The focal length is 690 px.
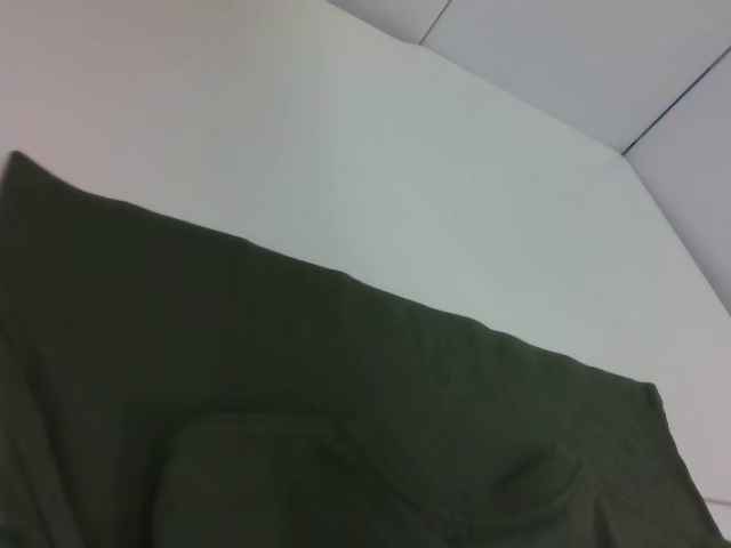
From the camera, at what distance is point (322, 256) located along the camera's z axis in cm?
45.9

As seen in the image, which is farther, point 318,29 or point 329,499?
point 318,29

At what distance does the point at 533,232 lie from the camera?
67.5 centimetres

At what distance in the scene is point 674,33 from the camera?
0.881 metres

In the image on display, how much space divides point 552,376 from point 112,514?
335 millimetres

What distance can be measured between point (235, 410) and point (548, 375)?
262mm

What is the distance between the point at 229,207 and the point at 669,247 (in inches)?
25.10

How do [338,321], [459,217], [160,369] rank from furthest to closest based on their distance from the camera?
[459,217], [338,321], [160,369]

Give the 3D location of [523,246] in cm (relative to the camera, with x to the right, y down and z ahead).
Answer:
(15.2, -3.0, 64.1)

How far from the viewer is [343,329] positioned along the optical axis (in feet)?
1.380

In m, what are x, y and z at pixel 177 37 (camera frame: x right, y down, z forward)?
(-0.139, -0.187, 0.543)

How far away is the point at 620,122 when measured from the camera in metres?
0.981

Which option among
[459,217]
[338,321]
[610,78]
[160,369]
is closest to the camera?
[160,369]

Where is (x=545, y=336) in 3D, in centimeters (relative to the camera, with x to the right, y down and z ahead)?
(14.9, 4.6, 55.3)

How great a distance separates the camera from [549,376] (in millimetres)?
509

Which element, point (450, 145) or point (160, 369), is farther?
point (450, 145)

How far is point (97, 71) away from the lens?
45.8 cm

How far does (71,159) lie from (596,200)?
0.630m

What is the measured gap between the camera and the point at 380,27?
82.1 centimetres

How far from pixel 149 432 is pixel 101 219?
12.7 cm

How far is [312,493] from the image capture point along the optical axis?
331 millimetres

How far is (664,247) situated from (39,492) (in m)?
0.785

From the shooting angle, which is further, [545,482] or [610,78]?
[610,78]
